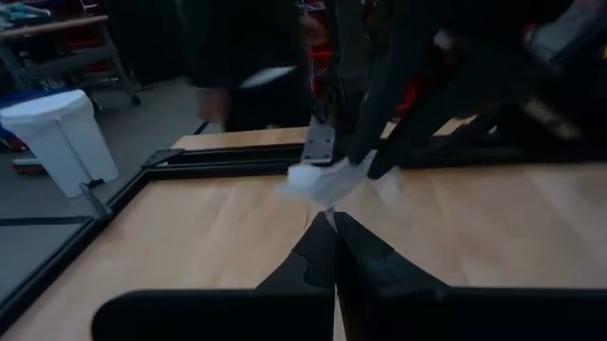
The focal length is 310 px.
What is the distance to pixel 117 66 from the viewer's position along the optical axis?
11.137 feet

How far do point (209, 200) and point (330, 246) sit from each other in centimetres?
42.7

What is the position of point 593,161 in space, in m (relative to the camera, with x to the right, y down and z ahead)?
(0.412, -0.017, 0.435)

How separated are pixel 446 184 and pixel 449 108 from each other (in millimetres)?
325

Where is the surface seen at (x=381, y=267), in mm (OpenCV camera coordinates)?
(16, 20, 65)

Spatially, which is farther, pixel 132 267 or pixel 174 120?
pixel 174 120

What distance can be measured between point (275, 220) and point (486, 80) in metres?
0.322

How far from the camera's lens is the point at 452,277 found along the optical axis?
30.7cm

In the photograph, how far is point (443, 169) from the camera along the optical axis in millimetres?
465

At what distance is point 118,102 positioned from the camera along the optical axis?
12.399 ft

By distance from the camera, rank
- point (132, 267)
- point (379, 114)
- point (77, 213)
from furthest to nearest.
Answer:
point (77, 213), point (132, 267), point (379, 114)

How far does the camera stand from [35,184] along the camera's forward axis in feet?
7.428

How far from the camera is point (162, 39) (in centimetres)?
395.2

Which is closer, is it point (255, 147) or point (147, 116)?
point (255, 147)

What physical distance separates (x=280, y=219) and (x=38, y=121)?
206.7cm

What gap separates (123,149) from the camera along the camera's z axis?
2.596 metres

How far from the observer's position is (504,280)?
297 mm

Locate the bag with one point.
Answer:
[327, 180]
